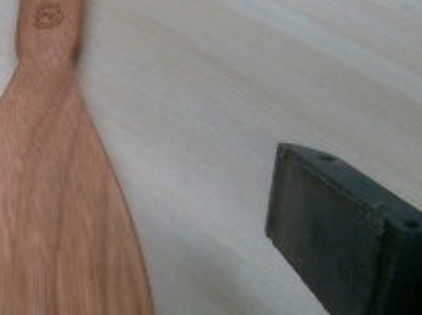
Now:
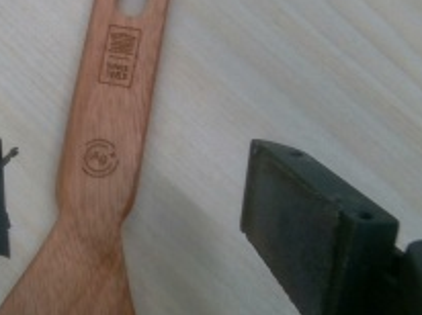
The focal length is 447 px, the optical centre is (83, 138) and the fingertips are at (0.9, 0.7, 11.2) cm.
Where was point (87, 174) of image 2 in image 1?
[39, 27]
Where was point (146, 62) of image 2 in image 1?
out of view
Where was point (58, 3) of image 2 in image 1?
out of view
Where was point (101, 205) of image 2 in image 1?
[53, 46]
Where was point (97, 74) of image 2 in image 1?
out of view
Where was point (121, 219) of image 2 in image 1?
[73, 56]
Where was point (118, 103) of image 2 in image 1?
out of view
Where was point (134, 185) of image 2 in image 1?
[79, 28]
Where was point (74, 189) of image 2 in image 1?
[30, 39]
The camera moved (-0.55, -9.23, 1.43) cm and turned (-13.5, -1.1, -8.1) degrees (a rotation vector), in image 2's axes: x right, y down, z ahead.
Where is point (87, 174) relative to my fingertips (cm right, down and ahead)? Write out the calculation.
Same point in image 1: (39, 27)
Lens distortion: small
Corrected for the turn = (39, 27) rotated by (13.5, 1.1, 8.1) degrees = (69, -99)
Disparity in y = -99 - 174 = -273 px
Pixels from centre = -99 - 138 = -237 px
Depth = (focal length * move down - pixels from centre * move ahead) / disparity = (447 * (-9.23) - (-237) * 1.43) / (-273) = (-4125.81 - (-338.91)) / (-273) = -3786.9 / (-273) = 13.9 cm
Right of the camera = (x - centre x) * depth / focal length = (87 - 83) * 13.9 / 447 = 0.1 cm
Down from the camera = (y - centre y) * depth / focal length = (174 - 138) * 13.9 / 447 = 1.1 cm
From the fingertips = (right, down, depth) - fingertips = (0.1, 1.1, 13.9) - (0.9, 0.7, 11.2) = (-0.8, 0.4, 2.7) cm
Between the fingers? no
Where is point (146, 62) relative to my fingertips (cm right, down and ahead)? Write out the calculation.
Same point in image 1: out of view, so can't triangulate
Depth by eye ≈ 14.6 cm
Right of the camera = (x - centre x) * depth / focal length = (146 - 83) * 14.6 / 447 = 2.1 cm
Down from the camera = (y - centre y) * depth / focal length = (62 - 138) * 14.6 / 447 = -2.5 cm
From the fingertips = (right, down, depth) - fingertips = (2.1, -2.5, 14.6) - (0.9, 0.7, 11.2) = (1.2, -3.2, 3.4) cm
Between the fingers? no
